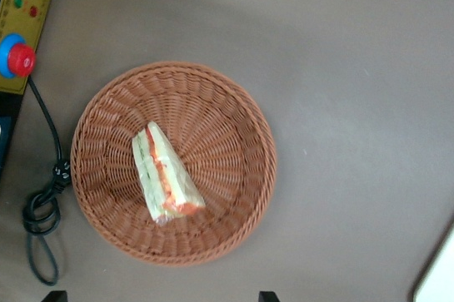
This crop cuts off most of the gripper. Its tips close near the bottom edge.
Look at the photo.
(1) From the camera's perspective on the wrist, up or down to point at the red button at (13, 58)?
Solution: up
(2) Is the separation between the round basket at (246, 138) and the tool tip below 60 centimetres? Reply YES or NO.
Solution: YES
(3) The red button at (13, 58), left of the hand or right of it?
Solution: left
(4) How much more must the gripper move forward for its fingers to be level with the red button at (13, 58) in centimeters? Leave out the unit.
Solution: 28.8
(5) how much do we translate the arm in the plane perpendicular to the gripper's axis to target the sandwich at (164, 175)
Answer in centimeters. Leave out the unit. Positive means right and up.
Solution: (-1.9, +3.2)
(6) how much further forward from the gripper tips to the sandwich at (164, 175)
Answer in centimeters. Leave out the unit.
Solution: 26.0
